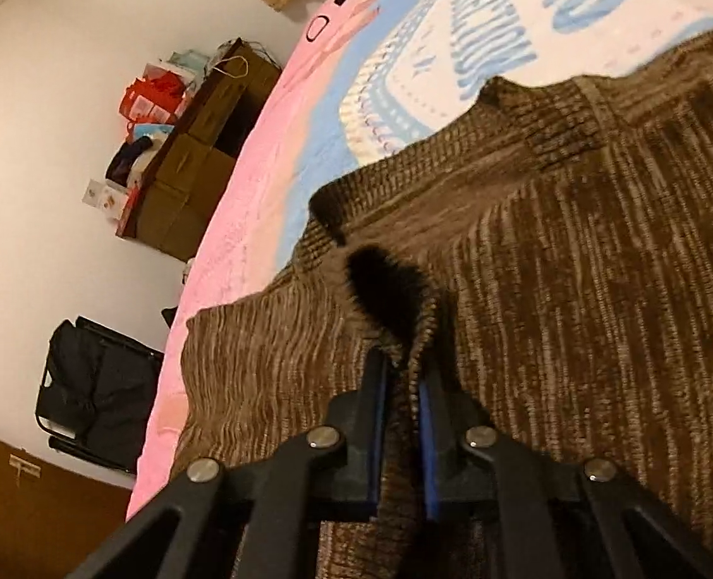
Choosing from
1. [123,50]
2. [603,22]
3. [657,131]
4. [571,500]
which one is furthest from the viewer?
[123,50]

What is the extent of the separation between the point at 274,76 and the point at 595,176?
216.1 centimetres

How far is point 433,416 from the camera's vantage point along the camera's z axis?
0.082m

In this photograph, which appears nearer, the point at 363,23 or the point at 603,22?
the point at 603,22

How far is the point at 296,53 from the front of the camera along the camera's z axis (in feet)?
2.323

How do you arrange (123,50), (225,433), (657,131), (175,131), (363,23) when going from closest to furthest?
1. (657,131)
2. (225,433)
3. (363,23)
4. (175,131)
5. (123,50)

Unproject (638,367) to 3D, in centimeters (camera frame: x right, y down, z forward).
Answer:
(6.4, 1.9, 7.1)

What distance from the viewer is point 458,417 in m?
0.083

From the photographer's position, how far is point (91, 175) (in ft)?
5.207

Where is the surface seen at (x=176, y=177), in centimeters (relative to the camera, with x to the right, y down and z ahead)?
(-73.4, -43.3, 139.7)

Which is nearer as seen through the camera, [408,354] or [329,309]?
[408,354]

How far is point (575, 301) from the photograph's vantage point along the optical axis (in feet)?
0.283

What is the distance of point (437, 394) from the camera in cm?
9.0

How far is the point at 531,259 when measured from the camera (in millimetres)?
98

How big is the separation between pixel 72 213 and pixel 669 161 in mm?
2085

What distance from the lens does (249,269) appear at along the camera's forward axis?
27.3 centimetres

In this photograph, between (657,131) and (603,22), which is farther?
(603,22)

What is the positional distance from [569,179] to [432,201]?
0.058 m

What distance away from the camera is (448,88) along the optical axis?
0.550 ft

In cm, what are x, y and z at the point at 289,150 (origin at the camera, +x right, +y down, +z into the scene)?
(-6.1, -12.3, 32.6)

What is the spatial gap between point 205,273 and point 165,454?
7.18 inches

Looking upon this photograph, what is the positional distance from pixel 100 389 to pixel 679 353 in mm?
1721

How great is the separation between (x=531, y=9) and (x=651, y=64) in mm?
92
